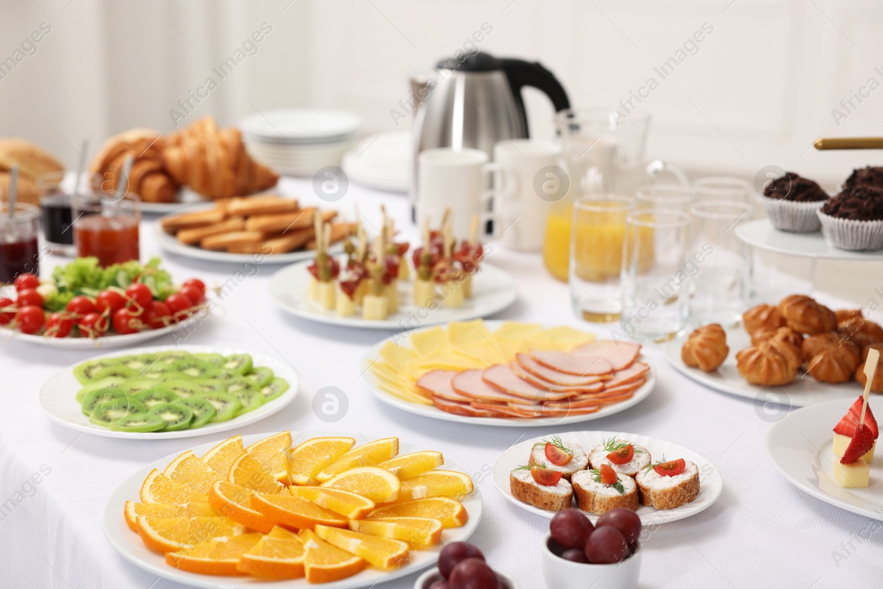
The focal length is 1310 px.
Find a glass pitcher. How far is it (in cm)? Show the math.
Pixel: (598, 169)
Opposite edges: (547, 266), (633, 113)
Apparent span = sqrt((633 - 547)^2 + (266 - 113)^2) = 176 px
Physical span: about 20.7 cm
Distance from the camera = focal length * physical span / apparent span = 1310 * 20.7 / 176 = 154.1 cm
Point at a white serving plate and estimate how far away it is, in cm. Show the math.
Pixel: (489, 420)
Opposite edges: (362, 381), (643, 399)
Apparent span = sqrt((643 - 362)^2 + (399 - 381)^2) = 282 px
Physical span: about 25.2 cm
Distance from the camera = focal length * physical span / apparent span = 1310 * 25.2 / 282 = 117.1 cm
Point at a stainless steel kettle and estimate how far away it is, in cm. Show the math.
Pixel: (478, 103)
Opposite edges: (414, 132), (550, 72)
Apparent span = sqrt((550 - 414)^2 + (132 - 72)^2) = 149 px
Physical span: about 19.5 cm
Distance from the camera = focal length * physical span / apparent span = 1310 * 19.5 / 149 = 171.4 cm
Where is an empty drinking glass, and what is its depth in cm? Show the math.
Pixel: (655, 274)
Opposite edges: (653, 341), (657, 208)
Apparent span = sqrt((657 - 653)^2 + (341 - 208)^2) = 133 px
Physical span: about 13.4 cm
Distance from the camera = focal length * physical span / apparent span = 1310 * 13.4 / 133 = 132.0 cm
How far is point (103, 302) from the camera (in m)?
1.325
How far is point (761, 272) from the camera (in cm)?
141.2
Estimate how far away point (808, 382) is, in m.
1.234
